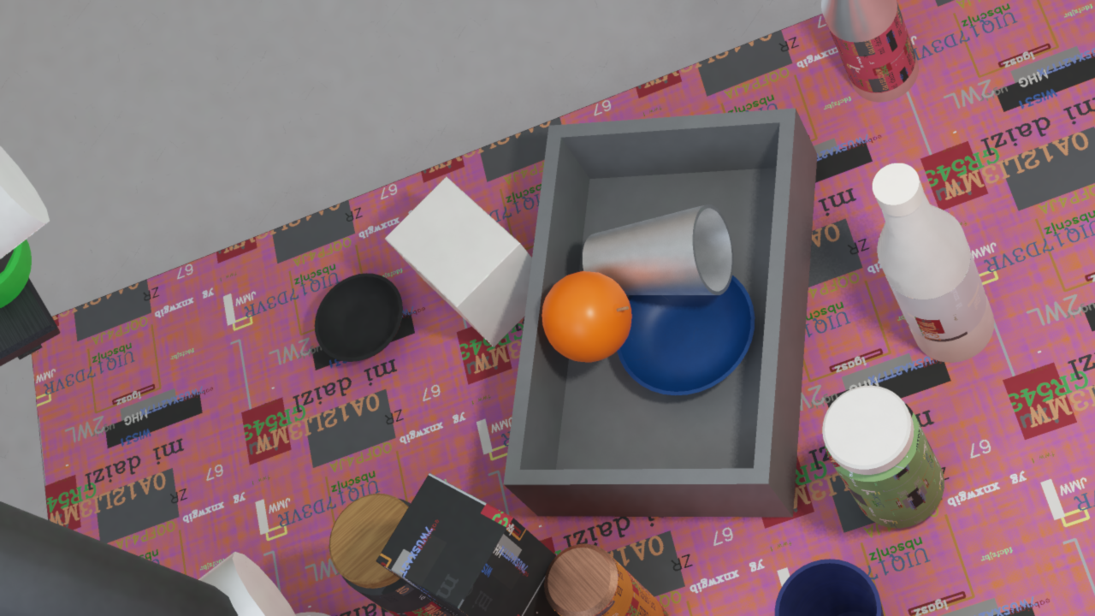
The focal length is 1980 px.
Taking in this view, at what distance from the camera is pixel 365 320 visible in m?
1.64

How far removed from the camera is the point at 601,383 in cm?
154.6

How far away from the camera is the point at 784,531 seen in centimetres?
144.9

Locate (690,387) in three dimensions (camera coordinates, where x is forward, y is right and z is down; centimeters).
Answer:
(150.1, 10.9, 6.1)

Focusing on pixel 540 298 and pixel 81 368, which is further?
pixel 81 368

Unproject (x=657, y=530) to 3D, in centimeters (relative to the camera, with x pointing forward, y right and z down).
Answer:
(148.3, 8.2, 16.6)

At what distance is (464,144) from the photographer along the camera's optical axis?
2.80m

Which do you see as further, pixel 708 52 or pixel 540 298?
pixel 708 52

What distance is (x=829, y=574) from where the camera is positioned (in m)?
1.35

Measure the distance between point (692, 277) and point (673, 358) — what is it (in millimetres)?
88

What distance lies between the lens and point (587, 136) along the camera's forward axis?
1.56 metres

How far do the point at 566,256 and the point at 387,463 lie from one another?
0.22 m

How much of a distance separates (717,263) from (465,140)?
1.32m

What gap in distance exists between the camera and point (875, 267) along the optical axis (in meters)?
1.51

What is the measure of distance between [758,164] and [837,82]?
0.10 m

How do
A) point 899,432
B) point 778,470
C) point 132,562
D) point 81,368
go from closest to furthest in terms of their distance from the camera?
1. point 132,562
2. point 899,432
3. point 778,470
4. point 81,368

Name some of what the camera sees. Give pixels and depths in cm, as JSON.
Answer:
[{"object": "cup", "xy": [665, 254], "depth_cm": 147.2}, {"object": "jar", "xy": [883, 456], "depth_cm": 131.0}]

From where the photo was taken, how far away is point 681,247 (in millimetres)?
1464
